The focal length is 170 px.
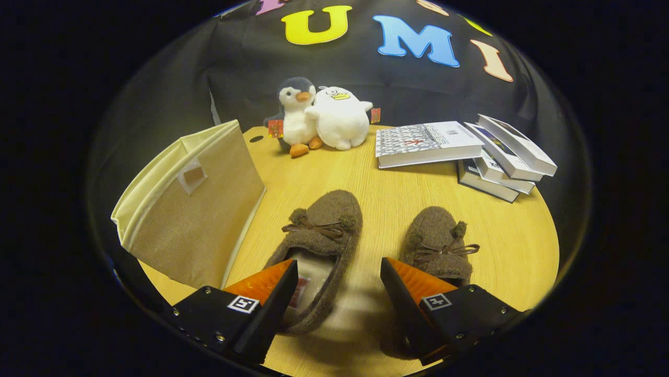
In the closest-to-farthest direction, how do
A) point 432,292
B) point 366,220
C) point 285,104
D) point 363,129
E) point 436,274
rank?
1. point 432,292
2. point 436,274
3. point 366,220
4. point 285,104
5. point 363,129

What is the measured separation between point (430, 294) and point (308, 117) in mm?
427

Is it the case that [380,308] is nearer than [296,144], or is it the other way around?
[380,308]

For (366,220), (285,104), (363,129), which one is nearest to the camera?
(366,220)

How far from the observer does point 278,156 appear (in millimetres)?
445

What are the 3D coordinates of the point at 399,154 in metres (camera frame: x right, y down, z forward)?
(0.122, -0.094, 0.325)

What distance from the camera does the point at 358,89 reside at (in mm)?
577

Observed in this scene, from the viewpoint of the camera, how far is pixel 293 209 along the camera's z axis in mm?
303

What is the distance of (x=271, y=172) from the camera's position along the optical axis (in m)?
0.398

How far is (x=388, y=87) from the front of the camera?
21.52 inches

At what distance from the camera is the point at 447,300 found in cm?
6.1

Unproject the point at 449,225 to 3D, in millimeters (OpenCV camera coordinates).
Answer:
(123, 39, 160)

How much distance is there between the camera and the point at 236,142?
0.225m

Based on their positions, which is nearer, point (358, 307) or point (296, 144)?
point (358, 307)

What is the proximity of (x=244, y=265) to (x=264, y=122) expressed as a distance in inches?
14.26

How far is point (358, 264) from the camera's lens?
0.710ft

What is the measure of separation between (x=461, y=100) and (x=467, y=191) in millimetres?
568

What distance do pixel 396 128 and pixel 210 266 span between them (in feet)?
1.787

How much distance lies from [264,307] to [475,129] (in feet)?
1.845

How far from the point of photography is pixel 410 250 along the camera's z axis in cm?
15.6

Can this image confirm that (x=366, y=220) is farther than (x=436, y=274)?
Yes

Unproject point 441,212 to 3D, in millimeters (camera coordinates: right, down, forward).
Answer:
(123, 24, 179)

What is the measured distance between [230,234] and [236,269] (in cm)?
6.8
